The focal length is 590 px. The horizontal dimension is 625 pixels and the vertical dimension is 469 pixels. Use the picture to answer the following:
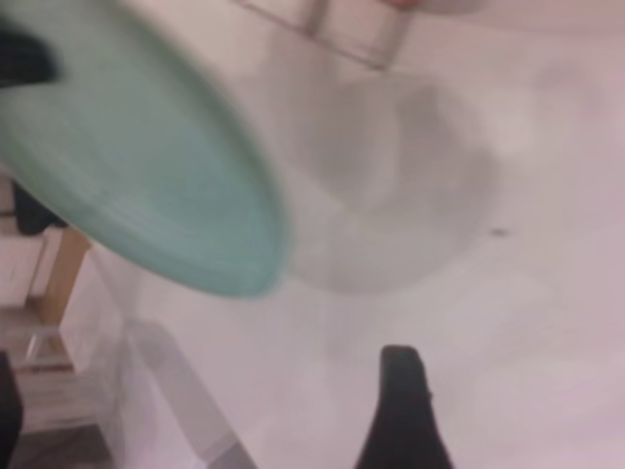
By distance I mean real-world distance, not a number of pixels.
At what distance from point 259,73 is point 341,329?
0.732 feet

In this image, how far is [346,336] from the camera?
1.252ft

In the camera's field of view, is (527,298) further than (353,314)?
No

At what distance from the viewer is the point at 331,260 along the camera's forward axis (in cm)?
39.8

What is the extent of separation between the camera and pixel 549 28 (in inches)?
11.83

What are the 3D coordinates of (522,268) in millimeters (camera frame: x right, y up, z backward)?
(107, -14, -297)

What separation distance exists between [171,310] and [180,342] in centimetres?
3.4

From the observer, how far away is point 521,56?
310 millimetres

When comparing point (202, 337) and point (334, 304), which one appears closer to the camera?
point (334, 304)

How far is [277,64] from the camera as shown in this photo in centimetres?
46.4

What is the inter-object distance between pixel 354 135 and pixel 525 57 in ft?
0.397

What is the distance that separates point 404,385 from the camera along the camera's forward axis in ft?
0.348

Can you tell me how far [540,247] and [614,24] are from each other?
108 mm

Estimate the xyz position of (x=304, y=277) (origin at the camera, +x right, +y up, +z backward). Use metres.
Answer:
(-0.002, -0.026, -0.417)

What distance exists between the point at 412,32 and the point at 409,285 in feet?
0.508

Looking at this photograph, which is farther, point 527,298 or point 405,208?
point 405,208

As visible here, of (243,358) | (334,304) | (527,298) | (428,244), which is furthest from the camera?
(243,358)

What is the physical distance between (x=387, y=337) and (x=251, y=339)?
0.443 feet

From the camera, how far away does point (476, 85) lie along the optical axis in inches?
12.93

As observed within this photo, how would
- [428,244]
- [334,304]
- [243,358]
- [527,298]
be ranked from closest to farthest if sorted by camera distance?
[527,298]
[428,244]
[334,304]
[243,358]

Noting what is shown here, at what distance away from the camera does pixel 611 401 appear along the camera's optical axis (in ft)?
0.857

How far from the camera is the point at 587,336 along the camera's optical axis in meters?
0.271

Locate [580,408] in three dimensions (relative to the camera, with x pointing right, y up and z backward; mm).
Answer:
(123, -76, -270)
